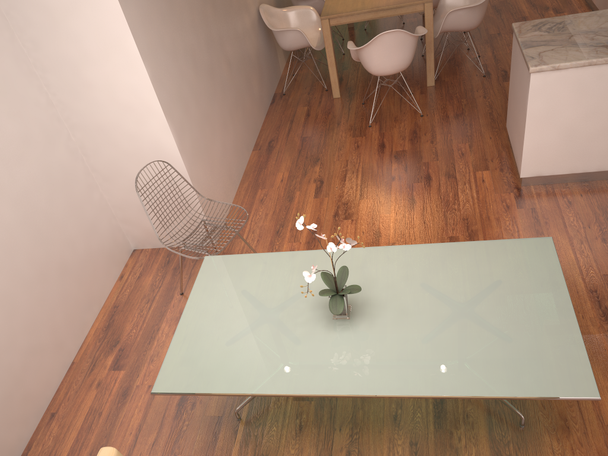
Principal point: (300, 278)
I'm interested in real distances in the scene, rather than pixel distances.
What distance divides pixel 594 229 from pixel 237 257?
2290 mm

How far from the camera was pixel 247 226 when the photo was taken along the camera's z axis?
4.14 metres

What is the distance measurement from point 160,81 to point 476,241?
2151 millimetres

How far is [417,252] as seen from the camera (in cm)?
272

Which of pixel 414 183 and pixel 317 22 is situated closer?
pixel 414 183

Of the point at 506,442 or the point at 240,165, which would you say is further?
the point at 240,165

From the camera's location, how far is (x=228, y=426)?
2852 millimetres

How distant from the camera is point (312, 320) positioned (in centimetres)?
252

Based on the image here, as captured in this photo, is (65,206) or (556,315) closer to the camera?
(556,315)

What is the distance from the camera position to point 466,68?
5.35 meters

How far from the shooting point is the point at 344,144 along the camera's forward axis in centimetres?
475

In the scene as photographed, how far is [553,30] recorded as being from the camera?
3.52 metres

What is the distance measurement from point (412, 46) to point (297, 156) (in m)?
1.34

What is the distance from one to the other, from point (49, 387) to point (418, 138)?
347cm

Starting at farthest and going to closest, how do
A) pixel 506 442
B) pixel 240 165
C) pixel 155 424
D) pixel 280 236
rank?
pixel 240 165, pixel 280 236, pixel 155 424, pixel 506 442

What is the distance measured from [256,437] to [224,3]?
3.61 metres

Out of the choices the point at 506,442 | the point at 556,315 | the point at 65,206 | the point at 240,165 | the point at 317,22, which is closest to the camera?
the point at 556,315

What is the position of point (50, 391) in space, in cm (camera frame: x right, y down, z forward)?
(-154, 69, 323)

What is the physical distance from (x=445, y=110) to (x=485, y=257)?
2692 mm

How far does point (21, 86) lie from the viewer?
10.2ft

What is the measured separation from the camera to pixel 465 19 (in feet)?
15.8

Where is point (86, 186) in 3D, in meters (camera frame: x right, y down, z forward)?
(-1.49, -0.65, 3.67)

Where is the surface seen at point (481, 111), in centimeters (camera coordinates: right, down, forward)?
(162, -149, 469)
